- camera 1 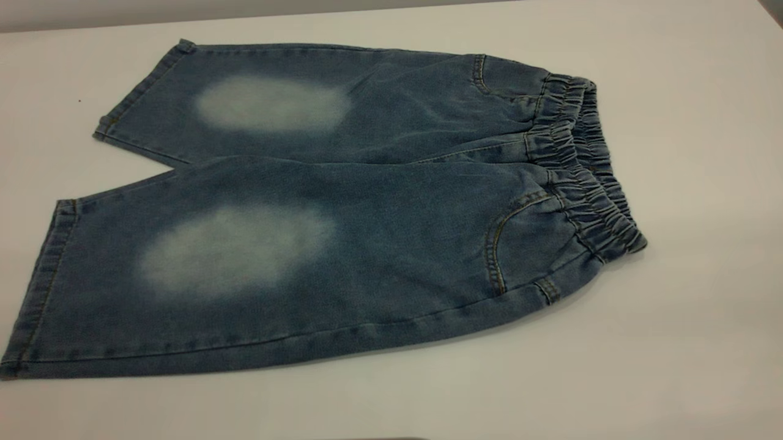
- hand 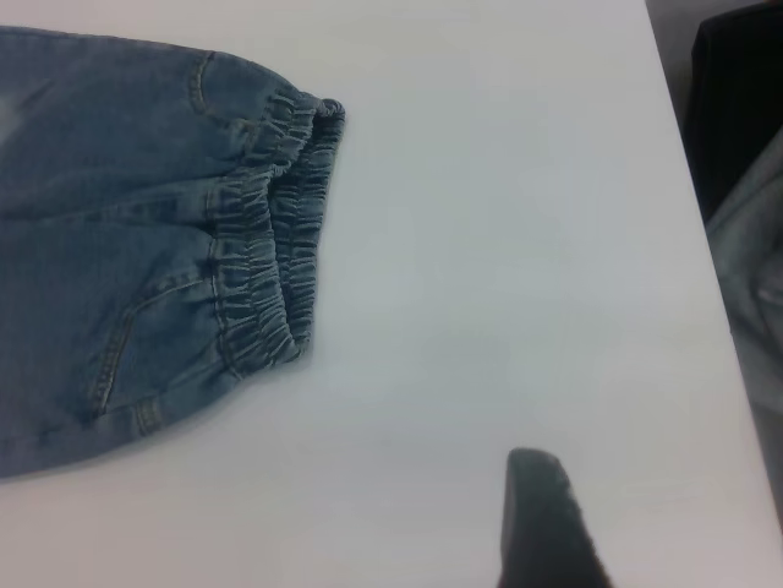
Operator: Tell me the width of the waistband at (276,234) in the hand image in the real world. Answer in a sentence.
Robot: Side to side, the width of the waistband at (276,234) in the hand image is about 72 millimetres.
